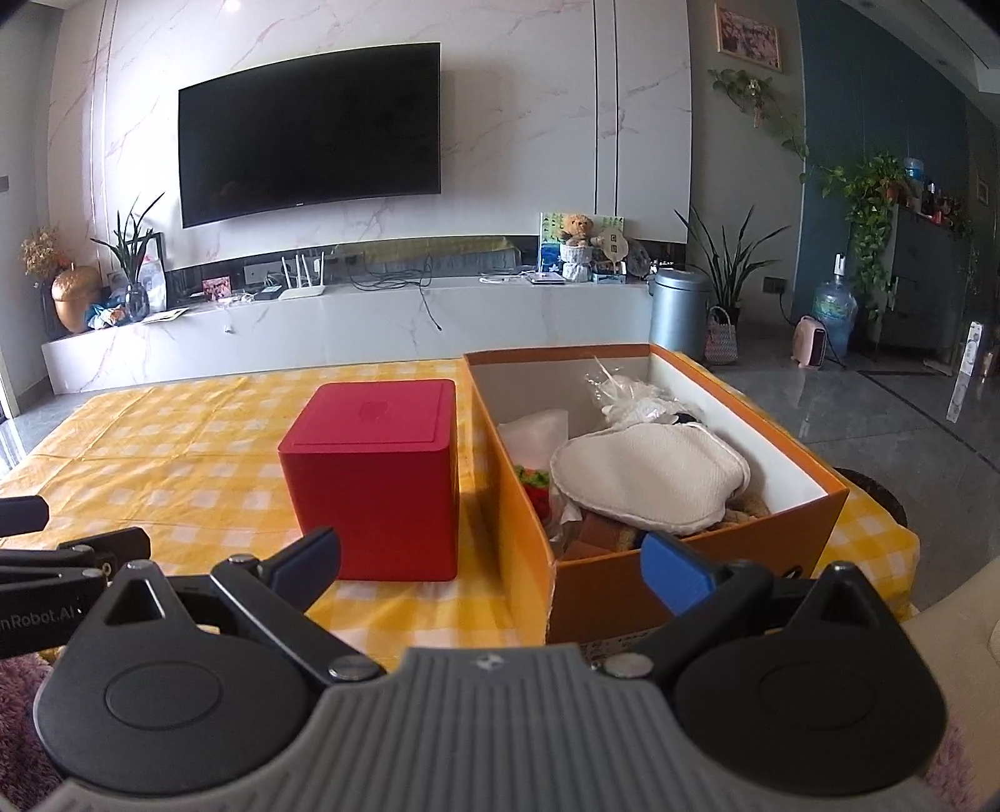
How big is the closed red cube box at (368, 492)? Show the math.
Real size ≈ 16.0 cm
Endpoints: (365, 381), (372, 581)
Size in pixels = √((372 - 365)² + (581 - 381)²) = 200 px
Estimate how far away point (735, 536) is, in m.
0.222
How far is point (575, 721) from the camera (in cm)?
4.7
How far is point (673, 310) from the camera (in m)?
1.738
